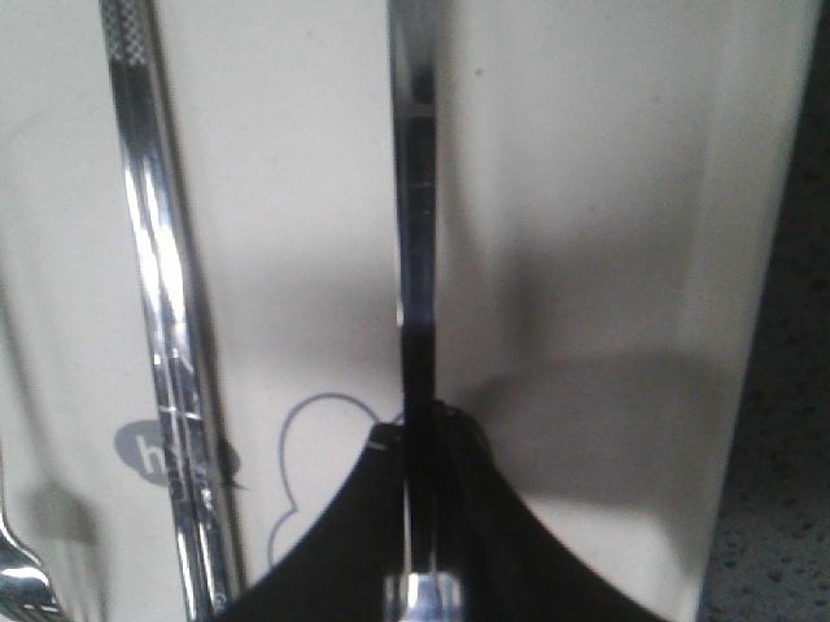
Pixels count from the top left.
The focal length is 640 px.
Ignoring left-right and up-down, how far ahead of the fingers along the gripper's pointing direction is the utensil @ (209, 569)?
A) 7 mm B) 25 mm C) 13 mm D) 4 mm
B
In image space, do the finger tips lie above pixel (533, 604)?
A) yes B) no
A
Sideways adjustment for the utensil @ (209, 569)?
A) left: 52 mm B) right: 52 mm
A
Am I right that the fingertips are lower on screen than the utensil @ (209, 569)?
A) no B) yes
A
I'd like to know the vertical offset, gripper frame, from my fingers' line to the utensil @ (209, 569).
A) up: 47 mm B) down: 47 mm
B
